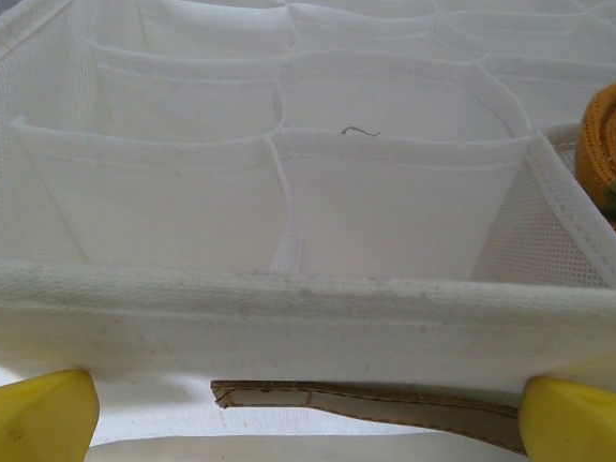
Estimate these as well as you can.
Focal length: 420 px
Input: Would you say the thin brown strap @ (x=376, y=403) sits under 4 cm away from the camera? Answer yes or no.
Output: no
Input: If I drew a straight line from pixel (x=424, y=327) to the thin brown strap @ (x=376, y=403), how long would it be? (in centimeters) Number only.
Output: 3.2
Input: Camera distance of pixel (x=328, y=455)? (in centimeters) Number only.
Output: 14.5
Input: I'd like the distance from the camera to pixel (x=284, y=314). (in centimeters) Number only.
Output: 7.0
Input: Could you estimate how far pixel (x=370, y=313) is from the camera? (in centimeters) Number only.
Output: 7.0
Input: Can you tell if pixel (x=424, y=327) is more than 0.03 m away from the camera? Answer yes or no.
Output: yes
